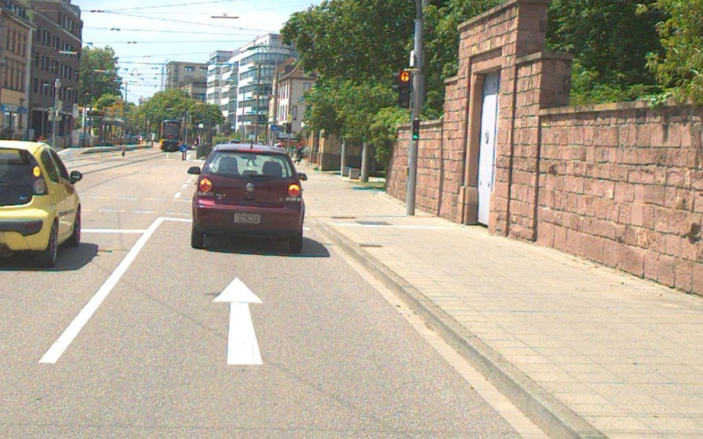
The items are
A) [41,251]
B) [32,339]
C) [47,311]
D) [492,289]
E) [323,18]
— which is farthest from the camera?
[323,18]

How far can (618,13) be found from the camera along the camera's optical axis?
1034 inches

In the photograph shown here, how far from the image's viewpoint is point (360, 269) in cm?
1431

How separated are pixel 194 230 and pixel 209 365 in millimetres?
11267

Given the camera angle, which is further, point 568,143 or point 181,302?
point 568,143

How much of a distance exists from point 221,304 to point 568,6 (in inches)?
646

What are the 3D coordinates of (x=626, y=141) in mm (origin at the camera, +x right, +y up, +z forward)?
(3354, 921, 13970)

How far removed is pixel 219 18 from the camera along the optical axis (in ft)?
222

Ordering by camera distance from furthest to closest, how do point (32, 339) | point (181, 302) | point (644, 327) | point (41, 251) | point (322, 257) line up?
point (322, 257) > point (41, 251) > point (181, 302) > point (644, 327) > point (32, 339)

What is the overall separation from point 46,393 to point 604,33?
70.3 feet

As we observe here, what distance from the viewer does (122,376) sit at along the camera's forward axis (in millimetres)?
7313

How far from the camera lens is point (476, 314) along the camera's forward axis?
9691mm

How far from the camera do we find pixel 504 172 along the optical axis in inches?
768

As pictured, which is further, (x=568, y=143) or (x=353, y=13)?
(x=353, y=13)

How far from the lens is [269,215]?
1551cm

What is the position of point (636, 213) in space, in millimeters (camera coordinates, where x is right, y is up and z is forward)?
(3361, 80, 13591)

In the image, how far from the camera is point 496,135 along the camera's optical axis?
21424mm

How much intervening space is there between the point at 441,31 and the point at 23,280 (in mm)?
21888

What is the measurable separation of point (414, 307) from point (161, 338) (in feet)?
9.60

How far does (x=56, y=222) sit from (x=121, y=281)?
1.48 meters

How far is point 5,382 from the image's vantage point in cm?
698

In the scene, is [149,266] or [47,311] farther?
[149,266]

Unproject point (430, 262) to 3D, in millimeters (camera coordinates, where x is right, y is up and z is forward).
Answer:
(967, -497, 14033)
